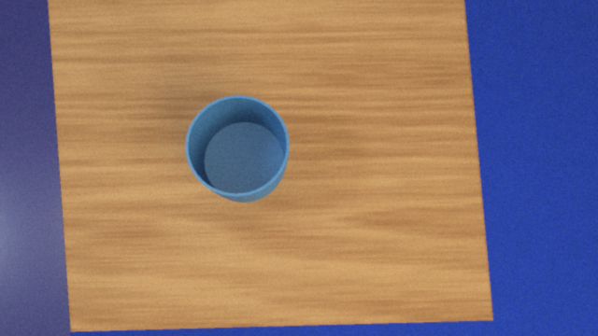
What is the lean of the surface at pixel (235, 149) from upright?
Approx. 90°
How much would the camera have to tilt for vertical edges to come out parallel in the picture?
Approx. 79°
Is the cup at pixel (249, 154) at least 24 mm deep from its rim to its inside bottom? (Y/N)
Y
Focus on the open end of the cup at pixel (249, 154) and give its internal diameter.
Approx. 59 mm
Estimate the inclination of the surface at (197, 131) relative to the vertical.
Approx. 3°
